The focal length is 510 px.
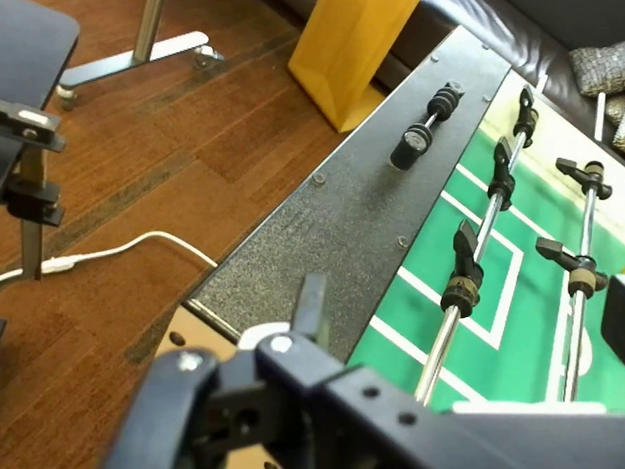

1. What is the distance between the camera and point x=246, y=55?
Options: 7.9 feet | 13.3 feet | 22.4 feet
7.9 feet
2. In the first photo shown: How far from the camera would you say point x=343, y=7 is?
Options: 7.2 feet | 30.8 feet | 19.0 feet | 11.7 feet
7.2 feet
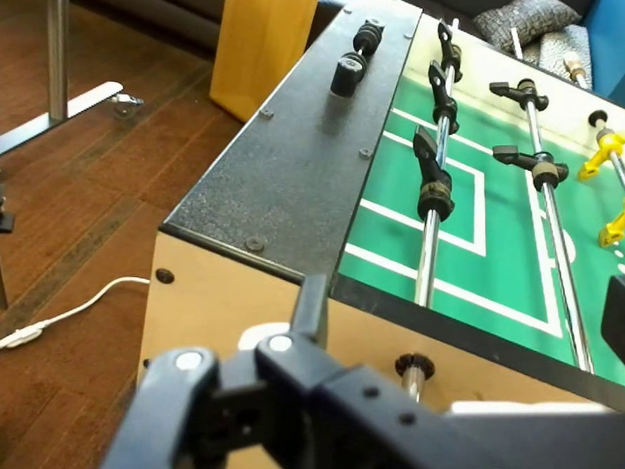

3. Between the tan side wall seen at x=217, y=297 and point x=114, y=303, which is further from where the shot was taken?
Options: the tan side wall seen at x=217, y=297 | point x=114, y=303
point x=114, y=303
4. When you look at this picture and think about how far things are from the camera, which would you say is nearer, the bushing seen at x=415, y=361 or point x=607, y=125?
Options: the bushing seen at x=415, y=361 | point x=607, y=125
the bushing seen at x=415, y=361
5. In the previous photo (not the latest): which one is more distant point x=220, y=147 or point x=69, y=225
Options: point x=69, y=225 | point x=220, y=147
point x=220, y=147
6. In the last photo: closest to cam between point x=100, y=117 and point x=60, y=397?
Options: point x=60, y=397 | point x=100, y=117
point x=60, y=397
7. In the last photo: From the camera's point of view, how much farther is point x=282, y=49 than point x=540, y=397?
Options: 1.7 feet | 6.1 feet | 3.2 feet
6.1 feet
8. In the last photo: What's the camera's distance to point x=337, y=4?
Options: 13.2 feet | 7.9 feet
7.9 feet
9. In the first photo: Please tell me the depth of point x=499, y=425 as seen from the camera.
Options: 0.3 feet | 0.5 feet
0.3 feet
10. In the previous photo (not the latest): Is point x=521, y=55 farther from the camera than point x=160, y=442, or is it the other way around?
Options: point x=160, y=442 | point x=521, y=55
point x=521, y=55
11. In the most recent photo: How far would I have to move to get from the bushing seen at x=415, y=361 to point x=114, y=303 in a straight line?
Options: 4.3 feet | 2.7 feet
4.3 feet
